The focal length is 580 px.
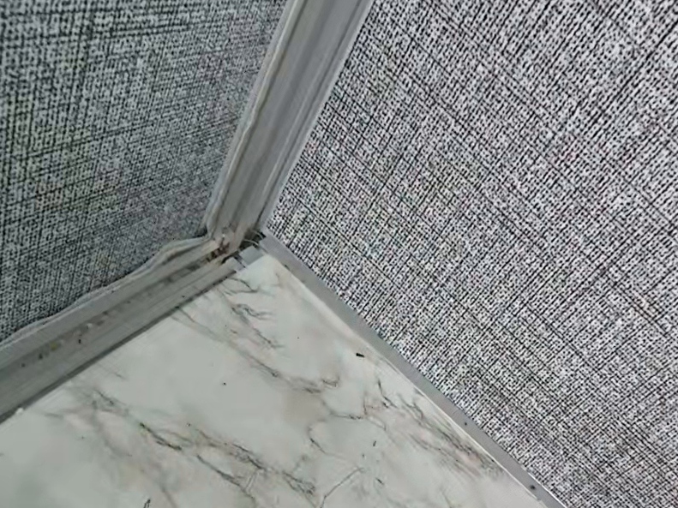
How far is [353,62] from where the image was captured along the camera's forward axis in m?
0.50

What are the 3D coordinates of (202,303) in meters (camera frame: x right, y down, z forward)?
(-0.104, 0.040, 0.469)

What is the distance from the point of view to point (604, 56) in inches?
16.15

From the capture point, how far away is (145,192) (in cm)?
46.2

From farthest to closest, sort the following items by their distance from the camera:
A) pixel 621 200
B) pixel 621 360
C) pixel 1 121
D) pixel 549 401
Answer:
pixel 549 401, pixel 621 360, pixel 621 200, pixel 1 121

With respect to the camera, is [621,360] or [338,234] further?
[338,234]

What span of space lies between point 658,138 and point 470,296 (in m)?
0.19

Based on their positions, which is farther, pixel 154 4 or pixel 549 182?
pixel 549 182

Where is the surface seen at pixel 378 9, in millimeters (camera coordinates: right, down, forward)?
(34, -170, 478)

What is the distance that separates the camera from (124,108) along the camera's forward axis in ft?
1.29

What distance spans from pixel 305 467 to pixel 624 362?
28.2 centimetres

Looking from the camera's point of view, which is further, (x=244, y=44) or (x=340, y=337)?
(x=340, y=337)

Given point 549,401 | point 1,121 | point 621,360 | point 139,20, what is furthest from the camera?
point 549,401

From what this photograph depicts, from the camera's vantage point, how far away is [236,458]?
1.271ft

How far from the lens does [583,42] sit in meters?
0.41

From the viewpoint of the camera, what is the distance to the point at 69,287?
1.495 ft

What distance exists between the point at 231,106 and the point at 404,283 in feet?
0.65

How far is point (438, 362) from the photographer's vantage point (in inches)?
21.38

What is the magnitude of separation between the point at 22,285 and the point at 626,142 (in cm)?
42.8

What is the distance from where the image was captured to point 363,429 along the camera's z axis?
451mm

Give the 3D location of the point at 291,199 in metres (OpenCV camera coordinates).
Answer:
(-0.040, -0.043, 0.566)

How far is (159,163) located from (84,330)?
0.417 ft

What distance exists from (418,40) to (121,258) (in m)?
0.28
